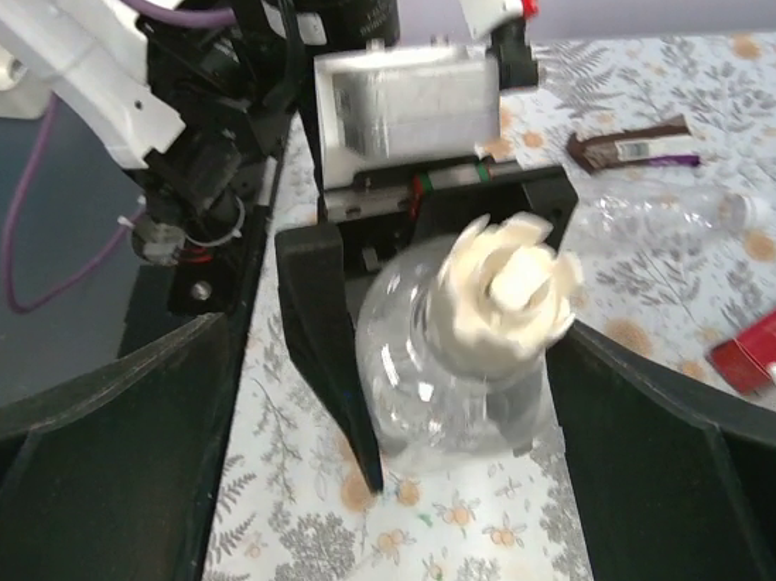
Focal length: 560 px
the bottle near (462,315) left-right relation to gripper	Right.
